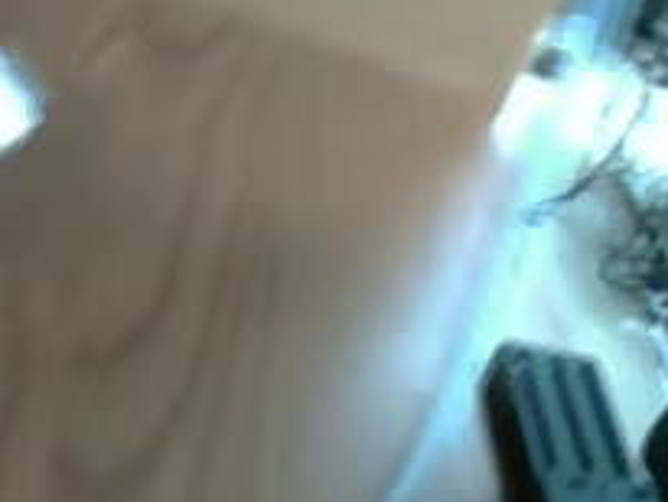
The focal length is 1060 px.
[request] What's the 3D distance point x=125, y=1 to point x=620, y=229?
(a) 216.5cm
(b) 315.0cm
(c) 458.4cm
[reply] (a) 216.5cm
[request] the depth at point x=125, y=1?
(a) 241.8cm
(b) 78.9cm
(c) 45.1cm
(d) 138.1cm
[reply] (b) 78.9cm
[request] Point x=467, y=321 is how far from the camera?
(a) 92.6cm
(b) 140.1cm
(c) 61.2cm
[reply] (c) 61.2cm
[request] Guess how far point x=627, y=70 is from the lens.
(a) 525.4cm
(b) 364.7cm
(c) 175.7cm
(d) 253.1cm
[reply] (b) 364.7cm
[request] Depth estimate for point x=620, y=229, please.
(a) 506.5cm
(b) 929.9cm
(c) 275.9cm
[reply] (c) 275.9cm
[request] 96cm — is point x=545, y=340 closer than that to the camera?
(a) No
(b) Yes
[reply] (b) Yes
